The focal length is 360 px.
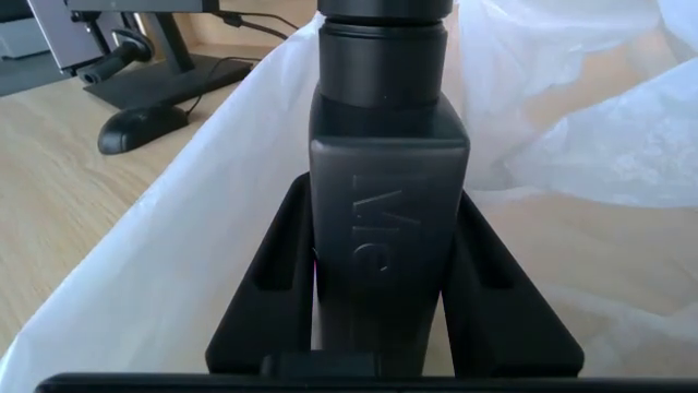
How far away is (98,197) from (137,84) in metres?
0.32

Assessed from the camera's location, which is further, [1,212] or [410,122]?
[1,212]

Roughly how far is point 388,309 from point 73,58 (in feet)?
3.78

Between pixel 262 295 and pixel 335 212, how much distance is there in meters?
0.02

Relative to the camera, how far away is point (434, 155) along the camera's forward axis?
74 millimetres

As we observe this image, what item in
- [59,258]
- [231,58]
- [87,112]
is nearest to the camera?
[59,258]

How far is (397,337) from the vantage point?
0.10m

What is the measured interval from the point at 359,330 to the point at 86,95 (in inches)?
24.35

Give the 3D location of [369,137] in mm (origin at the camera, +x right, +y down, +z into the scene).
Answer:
(4, -13, 74)

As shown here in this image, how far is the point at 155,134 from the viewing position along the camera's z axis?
1.159 ft

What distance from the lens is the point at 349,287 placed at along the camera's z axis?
0.306 feet

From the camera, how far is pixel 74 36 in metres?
0.89

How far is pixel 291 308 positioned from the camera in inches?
2.86

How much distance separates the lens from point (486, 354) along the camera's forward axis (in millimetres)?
67

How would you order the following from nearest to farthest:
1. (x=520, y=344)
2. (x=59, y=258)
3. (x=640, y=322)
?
(x=520, y=344) → (x=640, y=322) → (x=59, y=258)

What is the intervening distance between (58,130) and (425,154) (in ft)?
1.62

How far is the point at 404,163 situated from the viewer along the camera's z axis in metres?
0.07

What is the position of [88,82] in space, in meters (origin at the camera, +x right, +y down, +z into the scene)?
(-0.441, -0.195, 0.596)

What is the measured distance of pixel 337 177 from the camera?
7.6 centimetres

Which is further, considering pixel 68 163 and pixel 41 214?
pixel 68 163

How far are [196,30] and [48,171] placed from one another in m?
0.48

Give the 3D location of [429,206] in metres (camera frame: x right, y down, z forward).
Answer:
(0.018, 0.002, 0.080)
